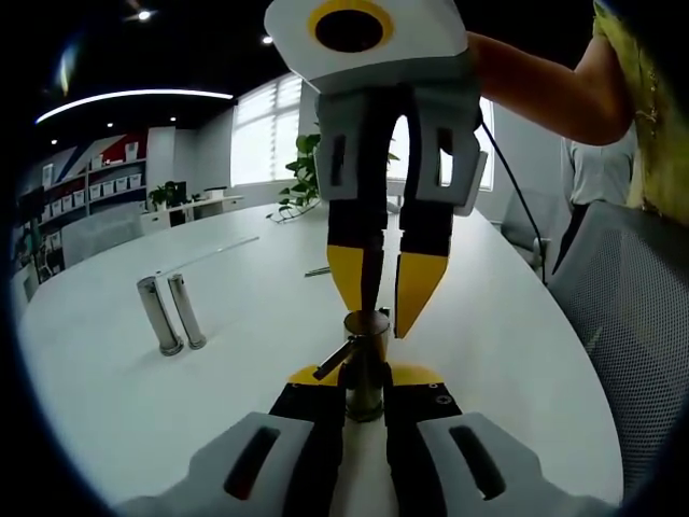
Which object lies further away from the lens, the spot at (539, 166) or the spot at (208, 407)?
The spot at (539, 166)

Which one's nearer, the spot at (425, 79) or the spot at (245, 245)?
The spot at (425, 79)

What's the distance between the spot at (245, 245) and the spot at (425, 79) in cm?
45.8 centimeters

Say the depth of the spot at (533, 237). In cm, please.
137.0 centimeters

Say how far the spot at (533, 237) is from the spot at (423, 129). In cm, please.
182.9 centimeters

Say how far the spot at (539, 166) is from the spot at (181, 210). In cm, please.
484.5 centimeters

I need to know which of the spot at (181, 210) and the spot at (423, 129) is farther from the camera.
The spot at (181, 210)

